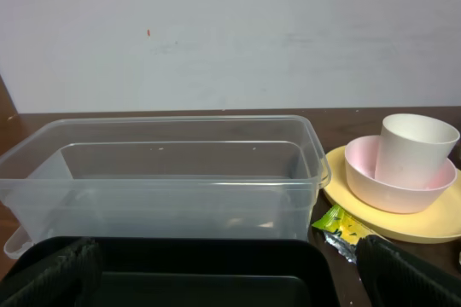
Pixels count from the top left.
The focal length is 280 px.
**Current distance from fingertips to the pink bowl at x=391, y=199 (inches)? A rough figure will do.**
11

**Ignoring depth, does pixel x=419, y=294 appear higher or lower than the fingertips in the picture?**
lower

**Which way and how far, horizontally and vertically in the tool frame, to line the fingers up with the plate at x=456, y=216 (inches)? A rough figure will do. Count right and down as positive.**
+10, +5

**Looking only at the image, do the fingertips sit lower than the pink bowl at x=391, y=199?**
yes

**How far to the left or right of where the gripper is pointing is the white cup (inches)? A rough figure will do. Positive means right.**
+8

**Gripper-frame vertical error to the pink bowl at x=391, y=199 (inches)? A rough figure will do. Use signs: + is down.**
+4

